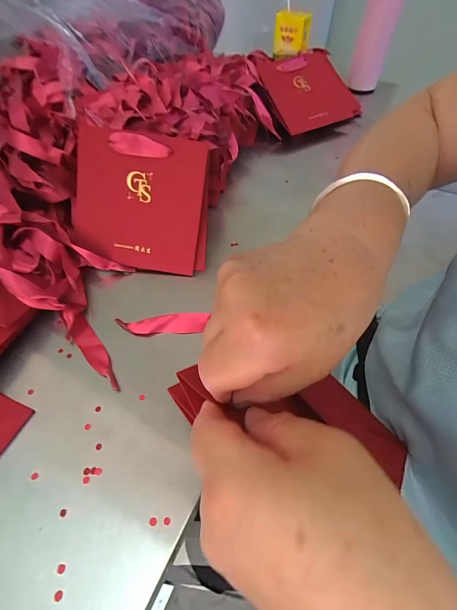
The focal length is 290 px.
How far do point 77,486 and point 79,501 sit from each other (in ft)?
0.034

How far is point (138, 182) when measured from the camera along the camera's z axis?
0.319 metres

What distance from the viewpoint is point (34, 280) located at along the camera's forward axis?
31.5cm

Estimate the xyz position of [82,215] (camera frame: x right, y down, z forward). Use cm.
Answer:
(-16.3, -10.0, 32.6)

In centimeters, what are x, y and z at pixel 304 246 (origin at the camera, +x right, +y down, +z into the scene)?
(3.9, -3.0, 15.1)

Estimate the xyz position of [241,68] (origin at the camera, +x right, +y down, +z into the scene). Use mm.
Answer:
(22, -396, 491)

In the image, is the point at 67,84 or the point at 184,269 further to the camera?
the point at 67,84

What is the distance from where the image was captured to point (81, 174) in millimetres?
318

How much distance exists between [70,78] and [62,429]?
430 mm

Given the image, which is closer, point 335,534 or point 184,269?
point 335,534

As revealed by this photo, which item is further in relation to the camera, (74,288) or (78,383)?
(74,288)

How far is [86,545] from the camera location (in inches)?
7.99

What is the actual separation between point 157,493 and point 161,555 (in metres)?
0.037

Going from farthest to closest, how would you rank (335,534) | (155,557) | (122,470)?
(122,470) → (155,557) → (335,534)

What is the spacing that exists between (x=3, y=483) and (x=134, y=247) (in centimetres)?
23.9

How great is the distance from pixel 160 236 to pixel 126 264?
5.2 centimetres

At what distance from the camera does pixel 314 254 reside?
0.482 ft

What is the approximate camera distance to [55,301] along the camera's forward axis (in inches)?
11.71

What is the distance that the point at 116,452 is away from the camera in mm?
236

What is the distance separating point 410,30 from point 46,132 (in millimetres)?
671

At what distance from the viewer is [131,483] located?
224mm

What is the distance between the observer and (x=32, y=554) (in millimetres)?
201

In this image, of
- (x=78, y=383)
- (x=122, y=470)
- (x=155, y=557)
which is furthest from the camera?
(x=78, y=383)
